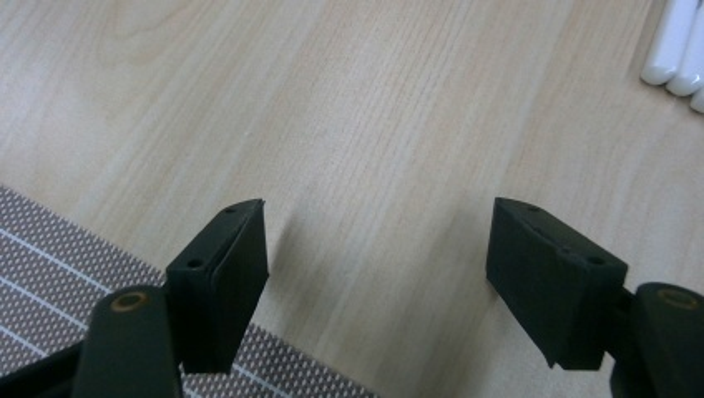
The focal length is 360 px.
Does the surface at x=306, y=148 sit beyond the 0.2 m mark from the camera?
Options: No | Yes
No
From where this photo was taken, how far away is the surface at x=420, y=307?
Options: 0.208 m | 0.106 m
0.106 m
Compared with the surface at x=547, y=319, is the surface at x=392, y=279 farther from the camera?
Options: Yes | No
Yes
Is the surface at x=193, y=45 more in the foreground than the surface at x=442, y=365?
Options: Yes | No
No
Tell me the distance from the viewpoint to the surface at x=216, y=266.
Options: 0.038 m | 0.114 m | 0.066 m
0.066 m
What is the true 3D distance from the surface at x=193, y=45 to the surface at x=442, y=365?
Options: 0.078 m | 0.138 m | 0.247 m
0.138 m
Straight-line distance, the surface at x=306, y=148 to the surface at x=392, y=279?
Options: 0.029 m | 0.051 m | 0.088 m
0.051 m
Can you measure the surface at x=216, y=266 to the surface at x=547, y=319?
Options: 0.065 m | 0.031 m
0.065 m
